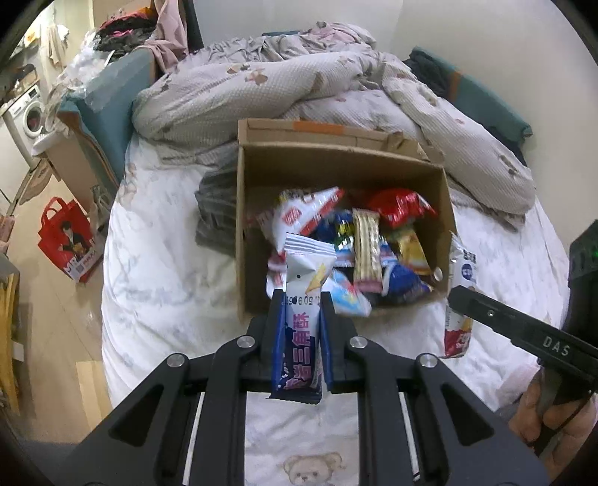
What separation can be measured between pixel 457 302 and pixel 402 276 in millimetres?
89

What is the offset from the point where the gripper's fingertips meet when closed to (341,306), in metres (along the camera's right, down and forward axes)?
(0.039, 0.028, 0.077)

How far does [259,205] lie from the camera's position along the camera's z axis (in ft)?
1.042

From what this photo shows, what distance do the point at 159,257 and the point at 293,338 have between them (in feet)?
0.969

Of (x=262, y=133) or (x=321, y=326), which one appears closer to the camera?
(x=321, y=326)

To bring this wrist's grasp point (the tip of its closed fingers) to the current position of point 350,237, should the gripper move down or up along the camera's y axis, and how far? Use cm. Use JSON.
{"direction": "up", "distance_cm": 3.7}

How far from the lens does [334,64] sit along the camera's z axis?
0.412m

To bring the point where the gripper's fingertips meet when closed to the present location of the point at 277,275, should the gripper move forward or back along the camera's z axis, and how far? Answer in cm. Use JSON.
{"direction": "forward", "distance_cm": 8.5}

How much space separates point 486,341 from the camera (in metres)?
0.272

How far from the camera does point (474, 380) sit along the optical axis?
24.1 cm

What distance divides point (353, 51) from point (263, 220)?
1.098 m

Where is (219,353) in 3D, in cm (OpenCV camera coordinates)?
(-2.8, 4.0, 7.1)

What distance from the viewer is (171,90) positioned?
37.0cm

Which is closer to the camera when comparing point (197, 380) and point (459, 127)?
point (197, 380)

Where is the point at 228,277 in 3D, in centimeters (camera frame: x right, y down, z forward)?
(-10.0, 5.2, 30.4)

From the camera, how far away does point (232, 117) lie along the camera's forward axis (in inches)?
15.10

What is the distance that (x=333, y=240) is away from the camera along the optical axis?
0.854ft

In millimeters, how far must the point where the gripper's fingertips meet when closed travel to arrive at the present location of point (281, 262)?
97

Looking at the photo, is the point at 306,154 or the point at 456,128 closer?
the point at 306,154

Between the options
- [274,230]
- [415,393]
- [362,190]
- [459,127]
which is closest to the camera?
[415,393]

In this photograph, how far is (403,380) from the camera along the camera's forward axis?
61 mm

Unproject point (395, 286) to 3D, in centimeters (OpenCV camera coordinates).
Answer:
(10.1, 5.0, 22.6)

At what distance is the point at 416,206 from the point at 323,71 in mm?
355

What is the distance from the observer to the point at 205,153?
42.0cm

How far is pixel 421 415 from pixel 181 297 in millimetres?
306

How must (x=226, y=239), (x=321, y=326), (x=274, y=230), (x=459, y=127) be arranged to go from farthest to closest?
(x=459, y=127) > (x=226, y=239) > (x=274, y=230) > (x=321, y=326)

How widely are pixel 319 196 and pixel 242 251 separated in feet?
0.340
